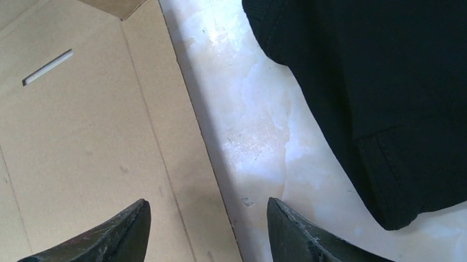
How far away along the pointing direction is the thin cardboard at (80, 142) from the gripper fingertips?
53 millimeters

Could you tell me how far to the left or right the thin cardboard at (80, 142) is from the fingers?
left: 83 millimeters

